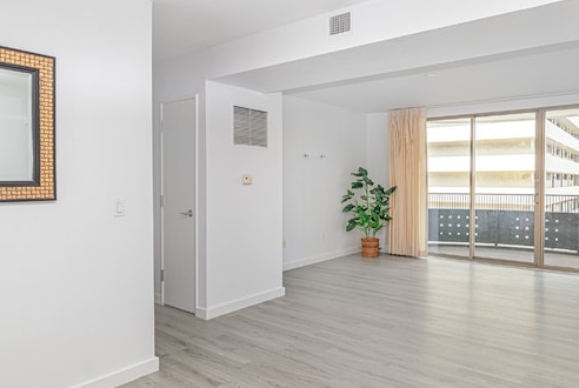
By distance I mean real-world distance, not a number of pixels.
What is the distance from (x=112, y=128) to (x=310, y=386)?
6.93 ft

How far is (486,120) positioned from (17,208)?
6440 mm

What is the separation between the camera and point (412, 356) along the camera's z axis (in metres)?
3.26

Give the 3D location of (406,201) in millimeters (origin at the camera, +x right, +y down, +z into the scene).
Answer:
(2015, 131, 7444)

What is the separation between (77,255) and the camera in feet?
9.09

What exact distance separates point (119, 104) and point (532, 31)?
271cm

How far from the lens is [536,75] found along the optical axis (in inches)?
191

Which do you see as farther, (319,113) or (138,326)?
(319,113)

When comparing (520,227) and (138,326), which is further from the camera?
(520,227)

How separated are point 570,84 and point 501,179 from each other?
1.87m

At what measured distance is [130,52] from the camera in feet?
9.93

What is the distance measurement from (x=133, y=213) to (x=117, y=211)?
0.39 ft

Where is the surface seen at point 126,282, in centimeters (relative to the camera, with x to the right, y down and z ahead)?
(-109, 60, 303)

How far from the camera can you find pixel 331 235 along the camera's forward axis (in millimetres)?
7414

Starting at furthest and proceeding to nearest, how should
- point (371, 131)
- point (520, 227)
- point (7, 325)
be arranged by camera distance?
point (371, 131) → point (520, 227) → point (7, 325)

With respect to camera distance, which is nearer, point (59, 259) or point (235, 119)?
point (59, 259)

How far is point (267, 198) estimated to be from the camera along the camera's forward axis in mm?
4889

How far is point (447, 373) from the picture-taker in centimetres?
297

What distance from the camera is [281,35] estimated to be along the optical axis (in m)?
3.52

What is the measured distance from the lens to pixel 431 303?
4.61m

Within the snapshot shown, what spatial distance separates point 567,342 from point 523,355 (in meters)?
0.54

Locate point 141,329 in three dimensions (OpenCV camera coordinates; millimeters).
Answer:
(-1017, 941, 3112)

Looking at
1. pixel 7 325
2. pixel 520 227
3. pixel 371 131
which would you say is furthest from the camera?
pixel 371 131
